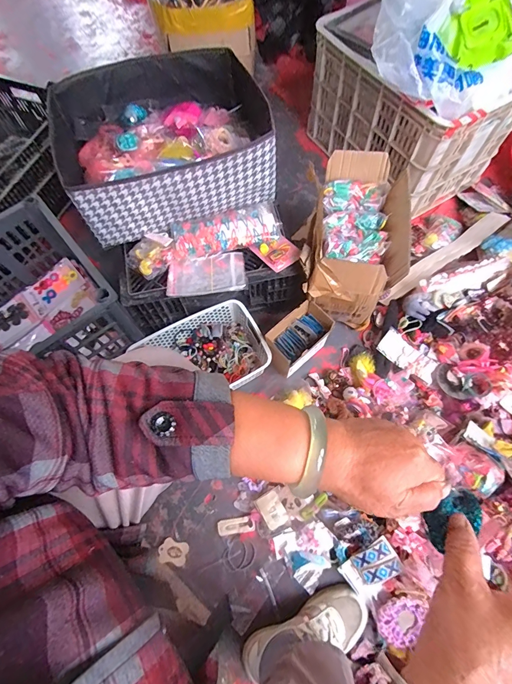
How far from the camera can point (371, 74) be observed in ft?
2.638

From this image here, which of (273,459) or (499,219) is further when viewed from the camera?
(499,219)

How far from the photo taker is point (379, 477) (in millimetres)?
257

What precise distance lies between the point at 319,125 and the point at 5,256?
3.200 ft

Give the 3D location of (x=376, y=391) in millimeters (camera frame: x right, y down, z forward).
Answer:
(271, 111, 762)

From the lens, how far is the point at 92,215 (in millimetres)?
669

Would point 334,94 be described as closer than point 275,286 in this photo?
No

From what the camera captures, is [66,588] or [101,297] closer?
[66,588]

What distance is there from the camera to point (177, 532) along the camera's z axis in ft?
2.340

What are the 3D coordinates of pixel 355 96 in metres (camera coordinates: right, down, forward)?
(0.263, -0.644, 0.892)

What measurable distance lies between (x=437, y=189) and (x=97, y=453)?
3.515ft

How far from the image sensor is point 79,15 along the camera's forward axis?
1.567m

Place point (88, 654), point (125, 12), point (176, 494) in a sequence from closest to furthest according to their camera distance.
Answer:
point (88, 654), point (176, 494), point (125, 12)

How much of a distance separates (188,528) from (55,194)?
0.983 m

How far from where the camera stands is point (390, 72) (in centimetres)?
71.6

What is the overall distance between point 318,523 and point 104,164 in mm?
873

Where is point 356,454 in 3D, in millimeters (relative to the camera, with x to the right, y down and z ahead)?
(78, 88, 264)

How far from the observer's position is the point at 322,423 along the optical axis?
28.4 cm

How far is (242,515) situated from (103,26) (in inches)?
78.10

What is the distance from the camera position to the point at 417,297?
82.6cm

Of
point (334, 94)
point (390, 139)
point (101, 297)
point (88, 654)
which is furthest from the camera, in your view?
point (334, 94)

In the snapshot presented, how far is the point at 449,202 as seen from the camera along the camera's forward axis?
3.397 feet

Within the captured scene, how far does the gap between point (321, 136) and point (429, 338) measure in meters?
0.738
